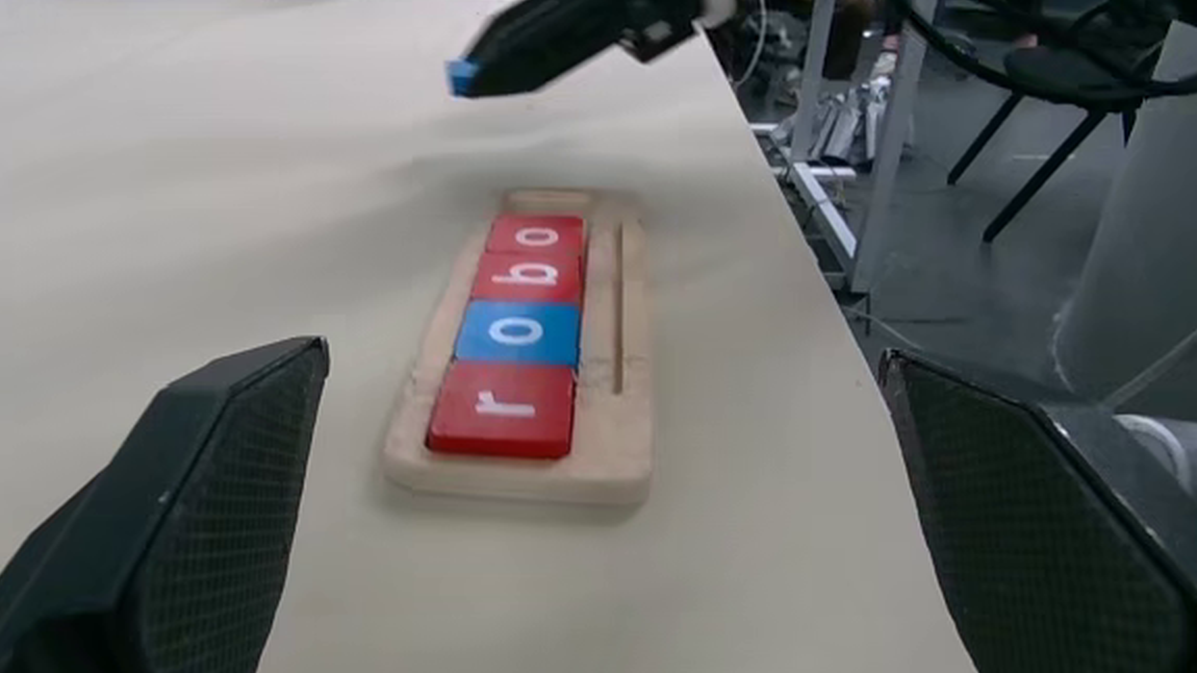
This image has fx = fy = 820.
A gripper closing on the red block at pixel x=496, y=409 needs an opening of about 0.030 meters.
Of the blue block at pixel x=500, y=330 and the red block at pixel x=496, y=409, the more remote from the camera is the blue block.
